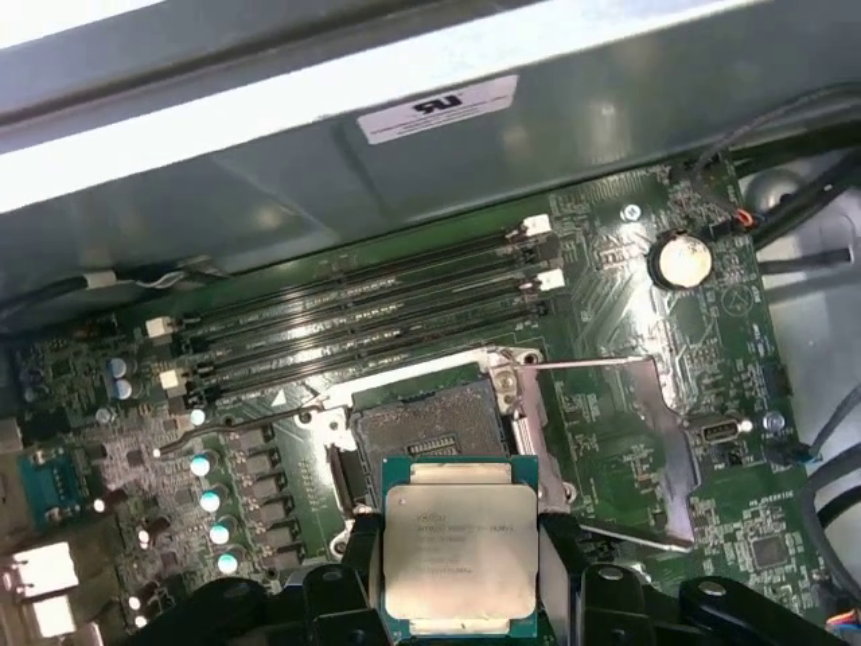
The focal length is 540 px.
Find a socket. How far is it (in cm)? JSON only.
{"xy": [425, 434], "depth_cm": 21.3}
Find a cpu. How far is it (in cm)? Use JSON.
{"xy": [458, 552], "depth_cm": 14.8}
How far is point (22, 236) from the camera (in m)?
0.118
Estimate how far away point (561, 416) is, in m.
0.215
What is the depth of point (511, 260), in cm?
20.8
